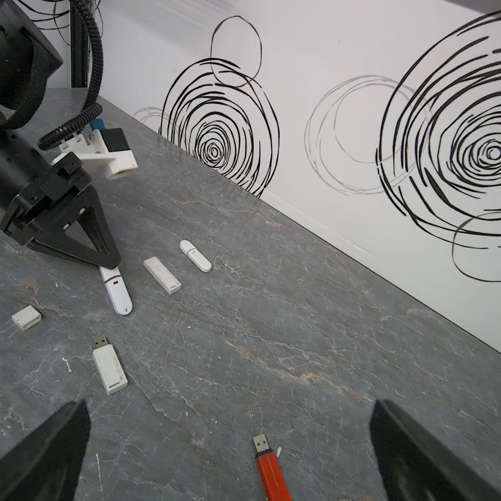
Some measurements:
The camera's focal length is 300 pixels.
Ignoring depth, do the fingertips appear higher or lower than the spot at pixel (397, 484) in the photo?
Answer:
In the photo, the fingertips appear higher than the spot at pixel (397, 484).
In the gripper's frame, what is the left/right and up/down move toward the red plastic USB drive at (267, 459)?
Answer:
The in-plane displacement from the gripper axis to the red plastic USB drive at (267, 459) amounts to 3.0 centimeters right and 17.8 centimeters down.
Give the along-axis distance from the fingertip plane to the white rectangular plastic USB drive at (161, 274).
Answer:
25.5 centimeters.
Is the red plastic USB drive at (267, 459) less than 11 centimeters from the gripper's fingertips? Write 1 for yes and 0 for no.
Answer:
0
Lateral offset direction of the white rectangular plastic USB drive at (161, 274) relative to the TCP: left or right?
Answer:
Left, judging by the image.
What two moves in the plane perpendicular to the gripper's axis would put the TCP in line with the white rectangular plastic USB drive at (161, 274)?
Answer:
It's 9.0 centimeters left and 10.8 centimeters down in the gripper's frame.
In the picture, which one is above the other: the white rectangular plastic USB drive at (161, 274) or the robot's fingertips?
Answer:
The white rectangular plastic USB drive at (161, 274) appears above the robot's fingertips in the picture.
